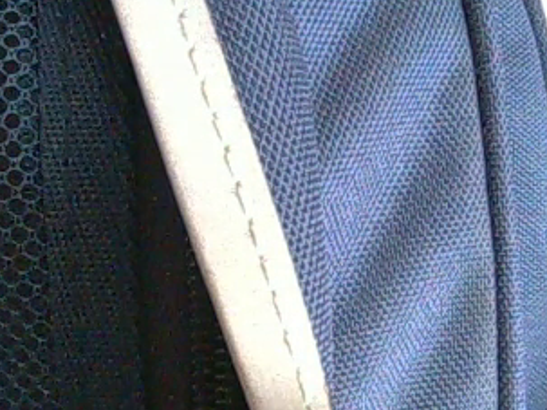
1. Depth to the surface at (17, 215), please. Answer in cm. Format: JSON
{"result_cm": 9.2}
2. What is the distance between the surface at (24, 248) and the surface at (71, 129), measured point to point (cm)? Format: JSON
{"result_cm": 1.6}
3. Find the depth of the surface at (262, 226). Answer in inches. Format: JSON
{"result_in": 2.7}
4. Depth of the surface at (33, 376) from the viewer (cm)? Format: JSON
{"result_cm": 9.1}
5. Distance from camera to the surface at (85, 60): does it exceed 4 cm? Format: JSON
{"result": true}
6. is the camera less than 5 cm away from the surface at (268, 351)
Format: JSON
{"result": false}
